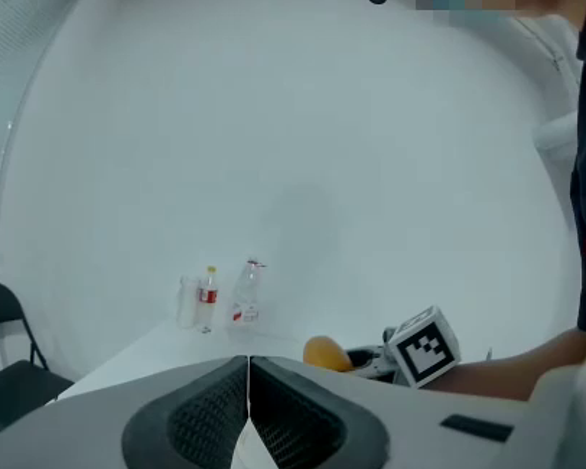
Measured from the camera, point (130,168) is 29.2 inches away.
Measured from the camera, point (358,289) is 32.3 inches away.
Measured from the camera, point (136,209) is 28.9 inches away.
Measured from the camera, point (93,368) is 25.8 inches away.
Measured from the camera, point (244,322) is 27.9 inches away.
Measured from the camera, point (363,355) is 12.7 inches away.
